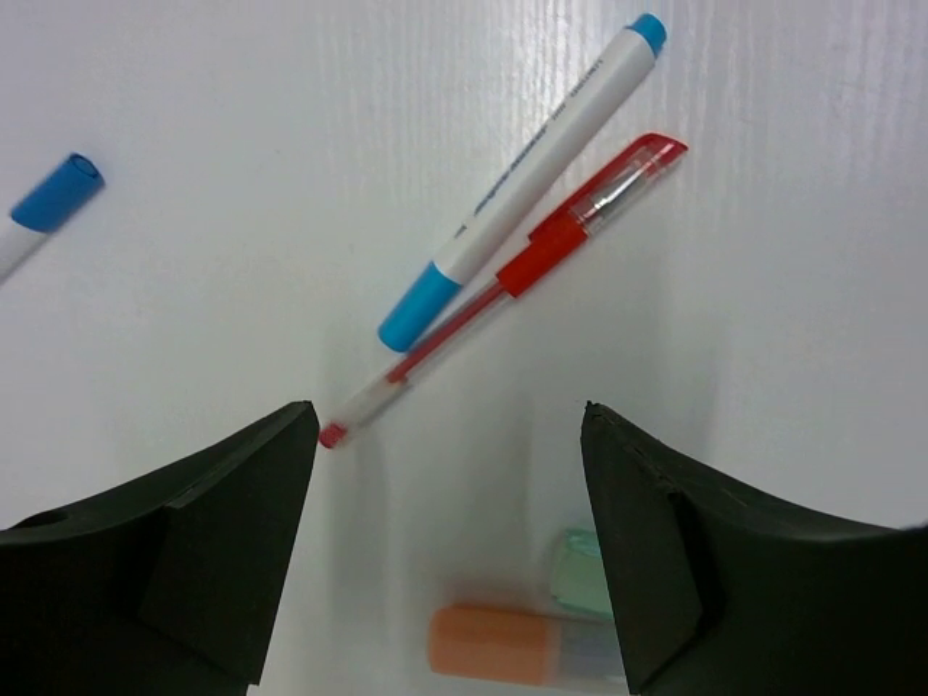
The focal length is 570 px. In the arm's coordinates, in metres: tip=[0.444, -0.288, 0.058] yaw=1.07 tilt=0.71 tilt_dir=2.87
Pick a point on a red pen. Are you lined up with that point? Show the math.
Red pen: pixel (627, 177)
Where the gripper would land if it went straight down: (474, 380)
Offset right in the picture ≈ 0.047 m
Offset up in the picture ≈ 0.064 m
Picture right, in the arm's axes = (cos(yaw), sin(yaw)) = (cos(1.07), sin(1.07)) = (0.480, 0.877)
Picture up, in the arm's axes = (-sin(yaw), cos(yaw)) = (-0.877, 0.480)
Move = offset right × picture right + offset up × picture up = 0.047 × (0.480, 0.877) + 0.064 × (-0.877, 0.480) = (-0.034, 0.072) m
New position = tip + move = (0.444, -0.288) + (-0.034, 0.072) = (0.410, -0.216) m
Distance to move = √((-0.034)² + 0.072²) = 0.080 m
Lined up (within 0.02 m)? 0.080 ≥ 0.02, so no
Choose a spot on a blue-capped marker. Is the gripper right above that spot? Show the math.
Blue-capped marker: pixel (73, 184)
Where the gripper would land if it went straight down: (474, 380)
Offset right in the picture ≈ -0.136 m
Offset up in the picture ≈ 0.067 m
Picture right, in the arm's axes = (cos(yaw), sin(yaw)) = (cos(1.07), sin(1.07)) = (0.480, 0.877)
Picture up, in the arm's axes = (-sin(yaw), cos(yaw)) = (-0.877, 0.480)
Move = offset right × picture right + offset up × picture up = -0.136 × (0.480, 0.877) + 0.067 × (-0.877, 0.480) = (-0.124, -0.087) m
New position = tip + move = (0.444, -0.288) + (-0.124, -0.087) = (0.320, -0.375) m
Distance to move = √((-0.124)² + (-0.087)²) = 0.151 m
Lined up (within 0.02 m)? 0.151 ≥ 0.02, so no
